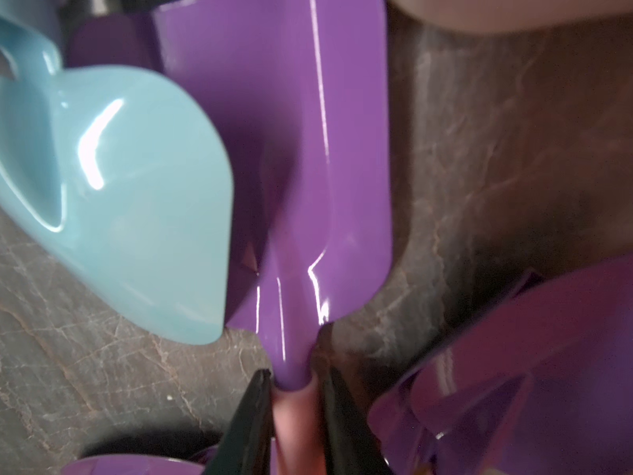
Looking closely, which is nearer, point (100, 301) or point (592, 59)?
point (592, 59)

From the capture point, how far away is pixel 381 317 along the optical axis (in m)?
0.101

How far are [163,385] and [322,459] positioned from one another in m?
0.075

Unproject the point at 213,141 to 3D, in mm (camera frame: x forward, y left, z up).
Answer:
(48, 19, 17)

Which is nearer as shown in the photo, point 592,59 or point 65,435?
point 592,59

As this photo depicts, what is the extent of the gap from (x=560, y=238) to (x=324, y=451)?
9.7 cm

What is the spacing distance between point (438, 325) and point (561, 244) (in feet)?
0.147

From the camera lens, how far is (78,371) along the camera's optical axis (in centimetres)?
10.9

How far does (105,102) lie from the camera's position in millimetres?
44

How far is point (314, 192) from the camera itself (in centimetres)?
7.9

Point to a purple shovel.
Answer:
(290, 164)

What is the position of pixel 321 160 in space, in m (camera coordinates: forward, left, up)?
(0.075, -0.001, 0.020)

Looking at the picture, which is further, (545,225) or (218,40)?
(545,225)

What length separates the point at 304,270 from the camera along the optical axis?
0.286ft

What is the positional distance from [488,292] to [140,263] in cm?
10.9

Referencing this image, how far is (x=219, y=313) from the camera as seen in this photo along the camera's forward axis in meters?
0.076

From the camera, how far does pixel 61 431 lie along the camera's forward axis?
0.126m

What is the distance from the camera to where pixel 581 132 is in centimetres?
7.8
